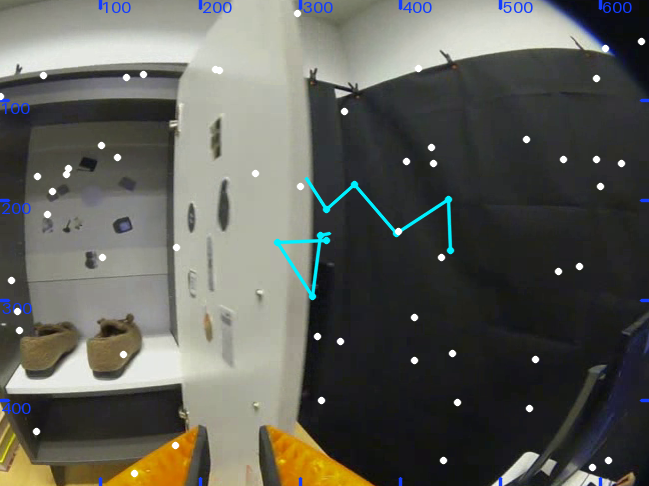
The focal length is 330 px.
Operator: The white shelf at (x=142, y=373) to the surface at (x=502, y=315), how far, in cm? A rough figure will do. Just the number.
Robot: 93
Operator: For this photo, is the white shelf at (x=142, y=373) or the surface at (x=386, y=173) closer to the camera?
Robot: white shelf at (x=142, y=373)
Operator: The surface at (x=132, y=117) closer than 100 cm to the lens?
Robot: yes
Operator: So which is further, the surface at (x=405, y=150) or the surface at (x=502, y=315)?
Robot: surface at (x=405, y=150)
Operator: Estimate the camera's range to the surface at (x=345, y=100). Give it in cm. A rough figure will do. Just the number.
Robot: 116
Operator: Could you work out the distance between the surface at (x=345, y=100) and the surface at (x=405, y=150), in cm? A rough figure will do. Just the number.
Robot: 31
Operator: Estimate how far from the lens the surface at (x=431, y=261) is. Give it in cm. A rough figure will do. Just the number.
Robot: 104
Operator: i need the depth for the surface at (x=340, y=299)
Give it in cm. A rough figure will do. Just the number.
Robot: 117
